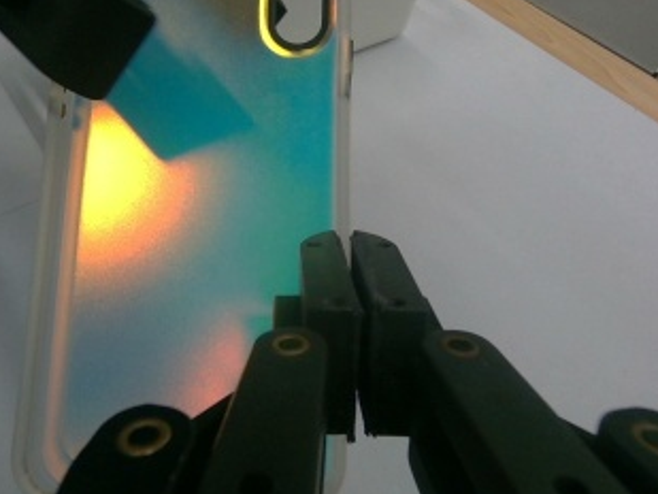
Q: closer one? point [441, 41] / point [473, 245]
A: Point [473, 245]
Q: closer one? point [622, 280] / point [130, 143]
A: Point [130, 143]
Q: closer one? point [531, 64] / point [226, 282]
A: Point [226, 282]
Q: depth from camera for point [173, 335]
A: About 10.1 cm
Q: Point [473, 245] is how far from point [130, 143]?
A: About 21.6 cm
